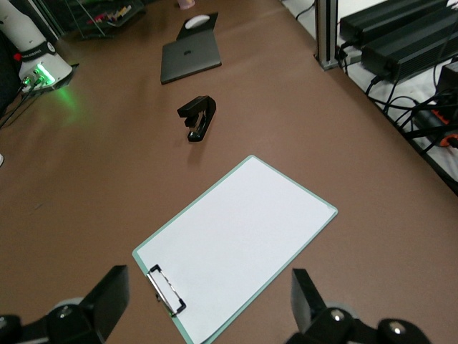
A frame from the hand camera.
**Tell me the along-axis distance from the gripper's tips to the clipboard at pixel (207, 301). Measure in inches. A rough figure will do.**
9 in

**What left/right and up/down correction puts the clipboard dead ahead of the jaws (inches)? A rough figure will do.**
1 in to the left, 6 in down

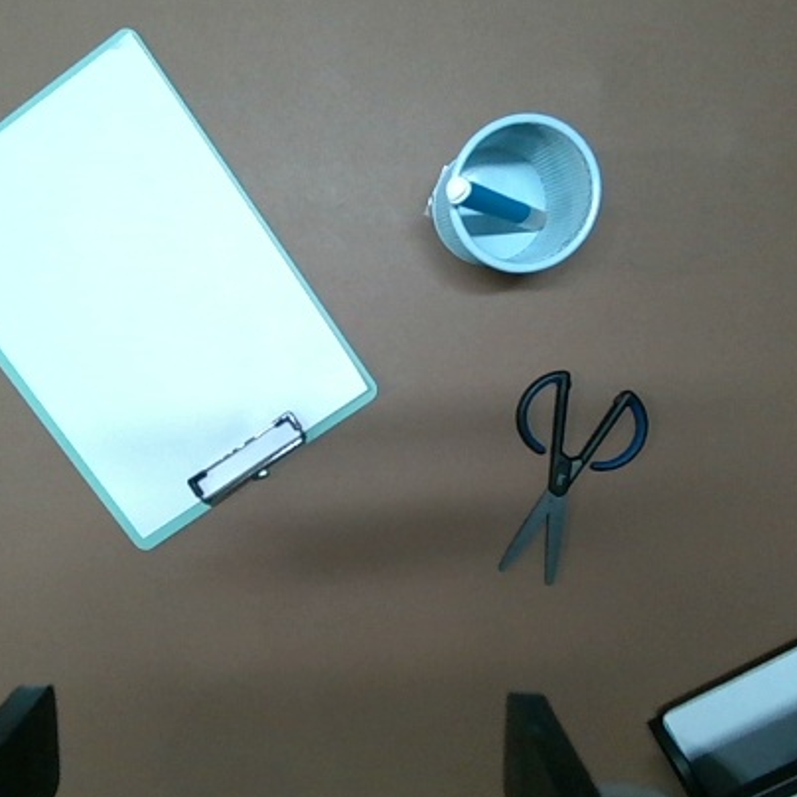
**Tell me the along-axis distance from the gripper's tips to the blue marker at pixel (502, 202). Measure in inches. A rough figure will do.**
13 in

**What left/right and up/down correction puts the blue marker at pixel (502, 202) dead ahead of the jaws (inches)? A rough figure will do.**
5 in to the right, 7 in up

